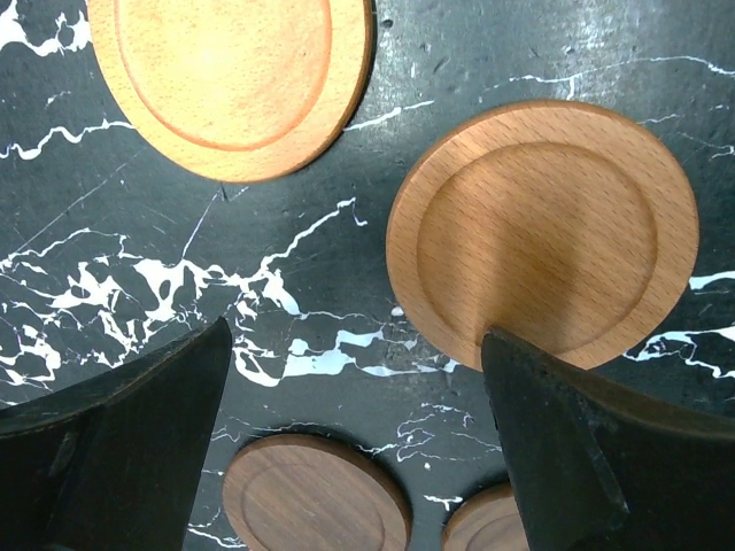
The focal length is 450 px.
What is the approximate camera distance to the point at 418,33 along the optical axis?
0.418 ft

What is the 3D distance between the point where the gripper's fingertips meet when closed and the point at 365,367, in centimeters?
3.0

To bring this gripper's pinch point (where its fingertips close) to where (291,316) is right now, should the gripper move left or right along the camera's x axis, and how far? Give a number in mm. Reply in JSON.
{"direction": "left", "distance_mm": 24}

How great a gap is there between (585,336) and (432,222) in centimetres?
6.2

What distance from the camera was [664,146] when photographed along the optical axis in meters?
0.12

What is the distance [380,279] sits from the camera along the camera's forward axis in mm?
159

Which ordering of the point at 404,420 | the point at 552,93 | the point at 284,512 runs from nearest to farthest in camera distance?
1. the point at 552,93
2. the point at 404,420
3. the point at 284,512

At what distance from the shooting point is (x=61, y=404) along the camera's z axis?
80mm

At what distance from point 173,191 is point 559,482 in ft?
0.49

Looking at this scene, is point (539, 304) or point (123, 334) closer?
point (539, 304)

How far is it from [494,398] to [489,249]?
0.150 ft

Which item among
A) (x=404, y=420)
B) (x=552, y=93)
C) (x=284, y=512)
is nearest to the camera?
(x=552, y=93)

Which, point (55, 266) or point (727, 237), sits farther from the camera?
point (55, 266)

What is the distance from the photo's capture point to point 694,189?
0.13m

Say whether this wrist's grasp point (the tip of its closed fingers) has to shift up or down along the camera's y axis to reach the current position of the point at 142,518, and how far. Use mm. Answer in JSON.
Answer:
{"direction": "down", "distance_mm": 30}

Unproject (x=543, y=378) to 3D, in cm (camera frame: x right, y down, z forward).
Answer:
(4.1, 2.2, 9.9)

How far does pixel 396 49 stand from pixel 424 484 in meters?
0.17

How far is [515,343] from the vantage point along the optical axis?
12.1 centimetres

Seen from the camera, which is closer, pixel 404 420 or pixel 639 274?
pixel 639 274

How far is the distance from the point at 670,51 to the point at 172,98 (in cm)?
14.4

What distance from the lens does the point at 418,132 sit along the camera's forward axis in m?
0.14

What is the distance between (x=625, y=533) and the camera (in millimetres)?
71

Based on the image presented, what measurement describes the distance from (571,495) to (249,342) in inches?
5.09

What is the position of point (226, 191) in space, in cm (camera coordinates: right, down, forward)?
(-4.7, -3.1, 15.9)

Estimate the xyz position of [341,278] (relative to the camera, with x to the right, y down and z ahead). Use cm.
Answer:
(-0.6, 0.0, 16.2)

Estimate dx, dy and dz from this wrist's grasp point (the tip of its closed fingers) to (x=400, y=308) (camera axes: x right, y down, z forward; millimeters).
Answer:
(17, -8, 12)

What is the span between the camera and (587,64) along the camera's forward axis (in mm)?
121
